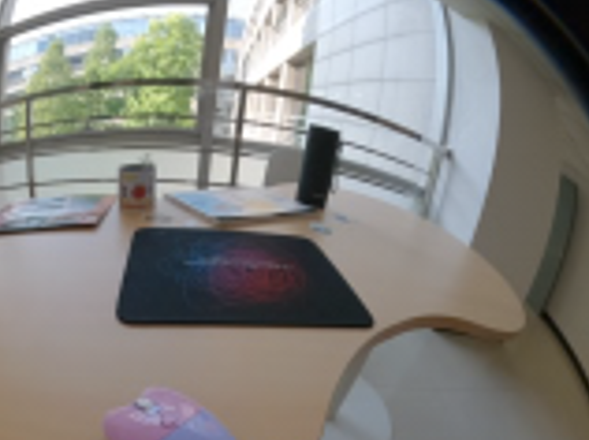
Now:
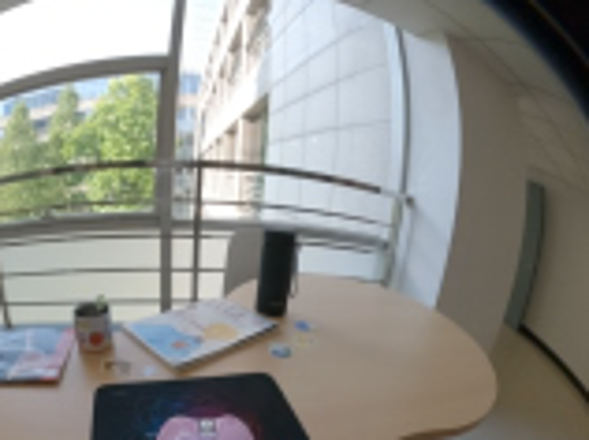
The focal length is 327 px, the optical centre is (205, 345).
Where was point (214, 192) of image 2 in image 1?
[256, 116]
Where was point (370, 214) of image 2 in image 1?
[410, 159]
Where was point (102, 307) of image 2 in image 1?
[147, 167]
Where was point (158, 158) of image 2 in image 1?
[202, 78]
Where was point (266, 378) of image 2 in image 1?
[307, 242]
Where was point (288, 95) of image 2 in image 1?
[335, 45]
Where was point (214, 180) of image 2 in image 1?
[257, 105]
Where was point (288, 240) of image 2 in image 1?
[333, 137]
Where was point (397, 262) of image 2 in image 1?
[433, 208]
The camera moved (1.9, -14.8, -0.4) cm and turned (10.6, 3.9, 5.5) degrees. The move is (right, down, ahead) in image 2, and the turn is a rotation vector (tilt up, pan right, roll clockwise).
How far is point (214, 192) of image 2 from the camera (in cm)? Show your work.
Same point in image 1: (256, 116)
Lens distortion: too large to triangulate
Depth ≈ 171.1 cm
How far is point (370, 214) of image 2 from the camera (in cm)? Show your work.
Same point in image 1: (410, 159)
Lens distortion: too large to triangulate
Depth ≈ 185.0 cm
